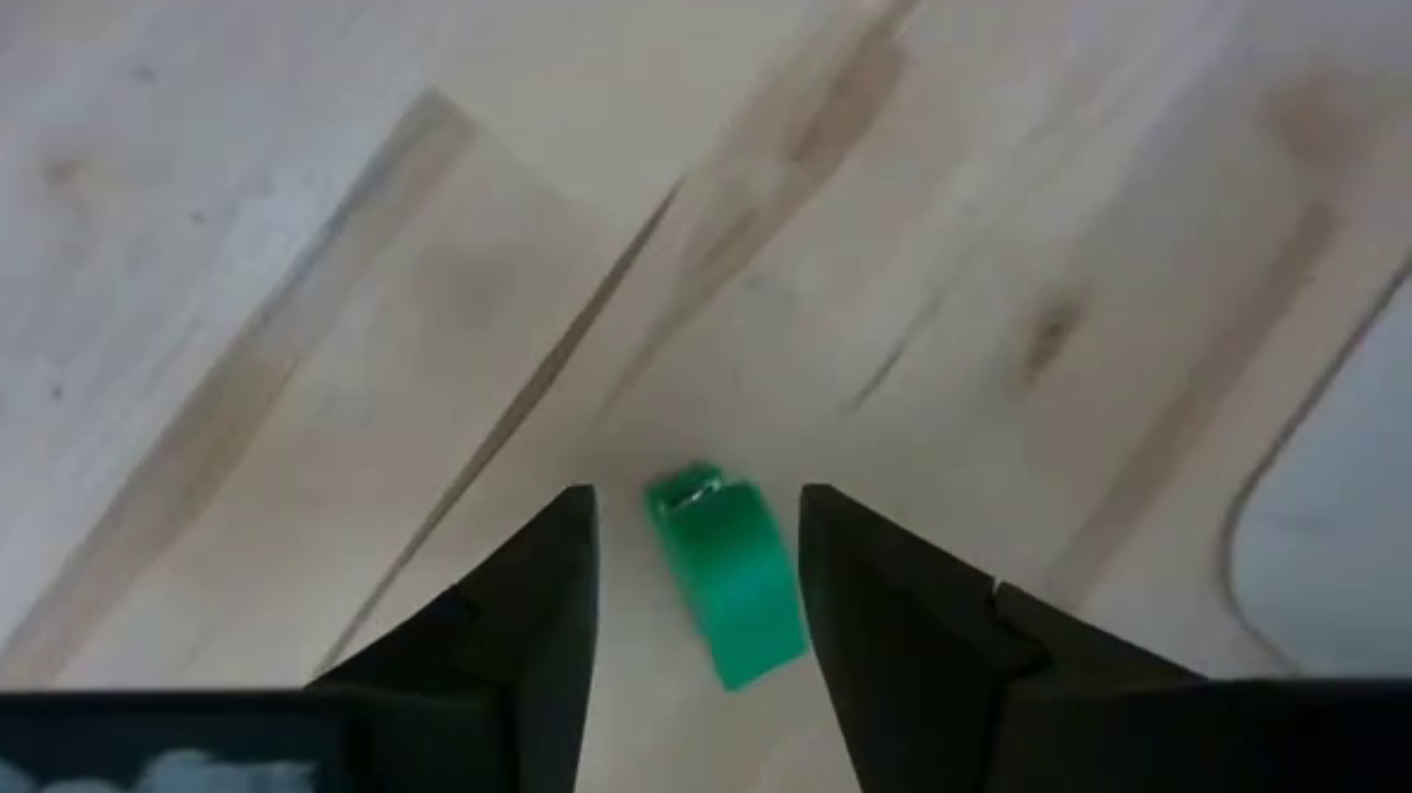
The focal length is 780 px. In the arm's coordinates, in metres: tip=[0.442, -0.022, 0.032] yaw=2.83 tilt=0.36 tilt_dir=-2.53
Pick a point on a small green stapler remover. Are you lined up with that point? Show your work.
Small green stapler remover: pixel (722, 578)
Going straight down, the gripper lands at: (656, 488)
Offset right in the picture ≈ 0.007 m
Offset up in the picture ≈ -0.012 m
Picture right, in the arm's axes = (cos(yaw), sin(yaw)) = (cos(2.83), sin(2.83)) = (-0.952, 0.307)
Picture up, in the arm's axes = (-sin(yaw), cos(yaw)) = (-0.307, -0.952)
Move = offset right × picture right + offset up × picture up = 0.007 × (-0.952, 0.307) + (-0.012) × (-0.307, -0.952) = (-0.003, 0.014) m
Target = tip + move = (0.442, -0.022) + (-0.003, 0.014) = (0.439, -0.008) m
Distance to move = √((-0.003)² + 0.014²) = 0.014 m
Lined up (within 0.02 m)? 0.014 < 0.02, so yes
